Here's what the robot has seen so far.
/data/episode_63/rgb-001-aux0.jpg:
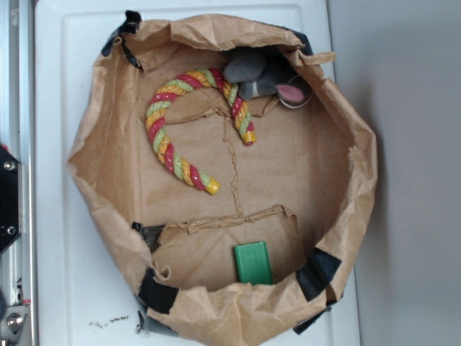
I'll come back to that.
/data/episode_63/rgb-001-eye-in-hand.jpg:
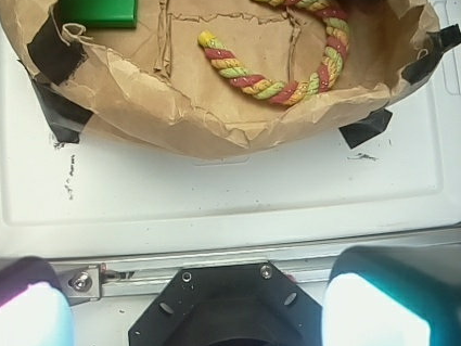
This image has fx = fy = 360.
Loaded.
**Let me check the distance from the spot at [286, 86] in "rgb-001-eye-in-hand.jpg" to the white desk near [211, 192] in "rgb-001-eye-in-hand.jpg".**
10.2 cm

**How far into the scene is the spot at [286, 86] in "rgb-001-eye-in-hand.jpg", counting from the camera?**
28.1 cm

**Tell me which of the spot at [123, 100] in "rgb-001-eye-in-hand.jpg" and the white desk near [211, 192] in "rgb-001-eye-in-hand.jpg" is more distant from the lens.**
the white desk near [211, 192] in "rgb-001-eye-in-hand.jpg"

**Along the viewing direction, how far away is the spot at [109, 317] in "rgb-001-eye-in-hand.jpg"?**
29.1 cm

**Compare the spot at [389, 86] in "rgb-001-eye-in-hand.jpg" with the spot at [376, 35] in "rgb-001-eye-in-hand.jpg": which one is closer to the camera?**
the spot at [389, 86] in "rgb-001-eye-in-hand.jpg"

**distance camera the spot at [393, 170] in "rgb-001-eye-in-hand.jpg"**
30.3 cm

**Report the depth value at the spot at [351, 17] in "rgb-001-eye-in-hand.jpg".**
29.8 cm

